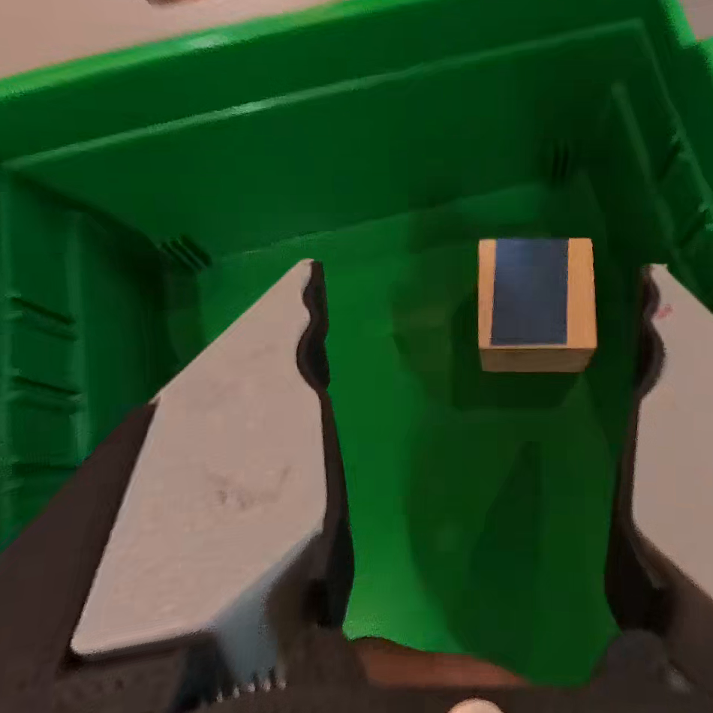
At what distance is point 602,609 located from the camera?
20.2 cm

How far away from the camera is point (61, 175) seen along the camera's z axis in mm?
210

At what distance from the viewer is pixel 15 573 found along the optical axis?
7.8cm

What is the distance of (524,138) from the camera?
0.704ft

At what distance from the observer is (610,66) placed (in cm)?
18.2

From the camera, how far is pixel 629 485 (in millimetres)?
72

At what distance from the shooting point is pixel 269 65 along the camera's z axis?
176mm
